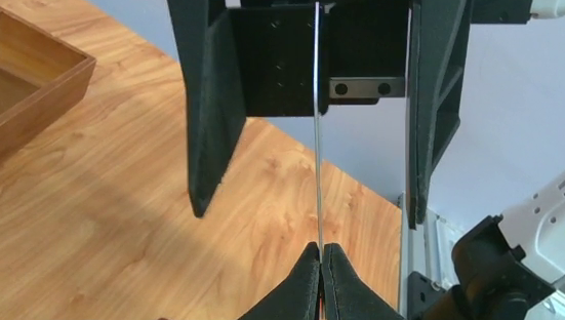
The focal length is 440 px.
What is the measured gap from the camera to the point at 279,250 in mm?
448

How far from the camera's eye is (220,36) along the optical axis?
0.170 metres

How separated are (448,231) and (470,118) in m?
0.185

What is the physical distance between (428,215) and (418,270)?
17.2 cm

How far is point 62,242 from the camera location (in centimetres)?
33.5

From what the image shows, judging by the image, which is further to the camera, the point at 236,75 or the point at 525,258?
the point at 525,258

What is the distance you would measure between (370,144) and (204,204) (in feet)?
1.914

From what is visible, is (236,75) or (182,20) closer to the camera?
(182,20)

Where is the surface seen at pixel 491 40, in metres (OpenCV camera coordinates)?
(0.295, -0.169, 0.609)

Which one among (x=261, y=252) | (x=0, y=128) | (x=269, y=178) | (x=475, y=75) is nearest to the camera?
(x=0, y=128)

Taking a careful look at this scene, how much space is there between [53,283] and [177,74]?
385 mm

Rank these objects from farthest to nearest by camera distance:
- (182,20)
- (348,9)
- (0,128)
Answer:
(0,128) → (348,9) → (182,20)

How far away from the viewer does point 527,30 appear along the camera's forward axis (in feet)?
1.940

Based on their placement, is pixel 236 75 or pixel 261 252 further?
pixel 261 252

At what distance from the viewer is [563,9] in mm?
244

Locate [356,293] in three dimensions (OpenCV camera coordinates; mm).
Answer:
(16, 29, 94)

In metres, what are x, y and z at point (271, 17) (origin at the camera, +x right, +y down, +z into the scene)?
(-0.004, -0.059, 0.192)

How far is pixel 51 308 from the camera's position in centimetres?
29.3

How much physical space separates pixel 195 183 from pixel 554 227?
1.062ft

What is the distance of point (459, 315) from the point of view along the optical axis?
40.4 cm

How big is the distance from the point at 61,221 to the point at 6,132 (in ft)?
0.243

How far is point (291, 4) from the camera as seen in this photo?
19.5 centimetres

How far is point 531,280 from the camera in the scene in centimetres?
35.5
